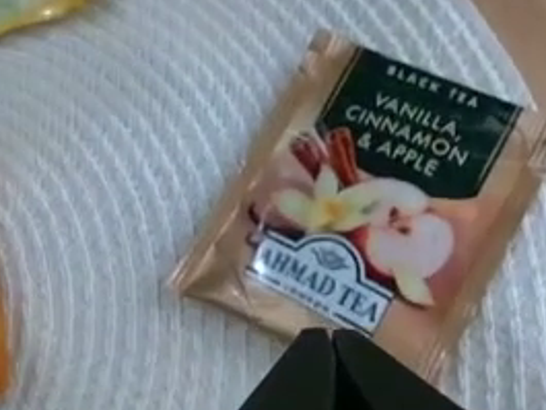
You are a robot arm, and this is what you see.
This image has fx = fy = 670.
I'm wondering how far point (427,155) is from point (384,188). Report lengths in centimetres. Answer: ~1.3 centimetres
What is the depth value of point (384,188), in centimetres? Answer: ~15.5 centimetres
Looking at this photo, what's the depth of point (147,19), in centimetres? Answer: ~19.3 centimetres
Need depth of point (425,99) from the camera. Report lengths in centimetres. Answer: ~16.2 centimetres
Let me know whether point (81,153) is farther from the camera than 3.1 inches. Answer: Yes
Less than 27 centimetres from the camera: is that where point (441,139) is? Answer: Yes
